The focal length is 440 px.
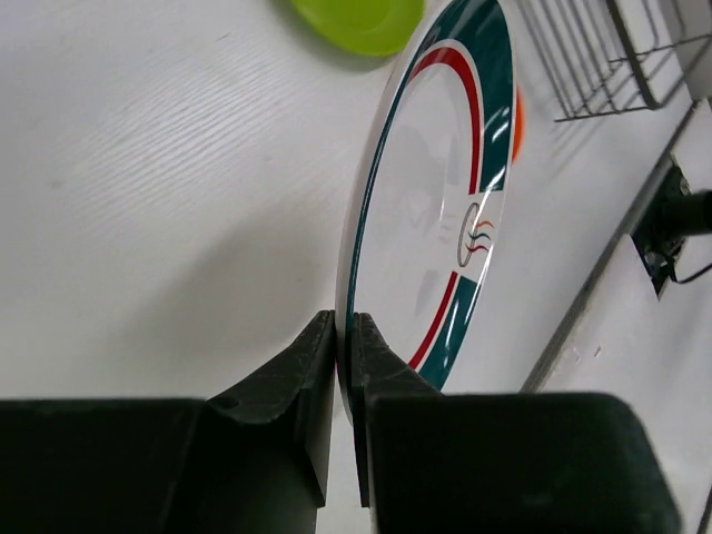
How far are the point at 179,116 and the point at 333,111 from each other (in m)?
0.119

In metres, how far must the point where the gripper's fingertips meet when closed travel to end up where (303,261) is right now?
0.183

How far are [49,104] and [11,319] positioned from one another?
0.123 m

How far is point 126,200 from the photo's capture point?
0.867ft

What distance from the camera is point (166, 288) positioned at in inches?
10.83

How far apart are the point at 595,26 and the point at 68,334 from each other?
685 mm

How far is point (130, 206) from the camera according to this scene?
0.266 meters

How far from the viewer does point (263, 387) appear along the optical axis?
0.082m

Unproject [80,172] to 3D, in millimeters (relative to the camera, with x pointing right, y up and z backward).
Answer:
(-163, 59, -252)

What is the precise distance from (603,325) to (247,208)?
474 mm

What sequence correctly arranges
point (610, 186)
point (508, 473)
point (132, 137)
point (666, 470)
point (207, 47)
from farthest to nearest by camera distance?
point (666, 470)
point (610, 186)
point (207, 47)
point (132, 137)
point (508, 473)

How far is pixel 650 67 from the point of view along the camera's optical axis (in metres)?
0.660

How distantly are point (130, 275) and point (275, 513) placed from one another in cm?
24.2

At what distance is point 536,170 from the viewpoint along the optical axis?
1.613 ft

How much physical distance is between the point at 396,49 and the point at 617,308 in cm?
44.0

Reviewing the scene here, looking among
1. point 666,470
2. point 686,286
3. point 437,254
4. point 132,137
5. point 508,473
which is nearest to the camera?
point 508,473

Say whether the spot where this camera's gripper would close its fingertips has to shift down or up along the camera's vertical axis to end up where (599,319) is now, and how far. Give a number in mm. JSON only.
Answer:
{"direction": "down", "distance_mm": 42}

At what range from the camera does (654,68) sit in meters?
0.668

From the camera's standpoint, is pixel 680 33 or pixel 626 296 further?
pixel 680 33

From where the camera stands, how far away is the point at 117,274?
0.854ft

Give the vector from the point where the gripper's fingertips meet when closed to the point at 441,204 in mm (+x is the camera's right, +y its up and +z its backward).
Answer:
(47, 51, -70)

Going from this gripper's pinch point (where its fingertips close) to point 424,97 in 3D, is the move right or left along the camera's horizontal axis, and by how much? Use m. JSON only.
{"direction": "right", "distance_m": 0.033}

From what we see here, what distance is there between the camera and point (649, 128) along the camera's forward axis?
0.652 meters

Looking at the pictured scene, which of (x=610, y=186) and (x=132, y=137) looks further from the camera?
(x=610, y=186)

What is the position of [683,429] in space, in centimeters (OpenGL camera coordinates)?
(50.2, -24.2, -66.7)

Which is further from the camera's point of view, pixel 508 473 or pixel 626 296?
pixel 626 296

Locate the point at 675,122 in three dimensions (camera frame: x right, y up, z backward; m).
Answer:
(0.518, 0.246, -0.705)
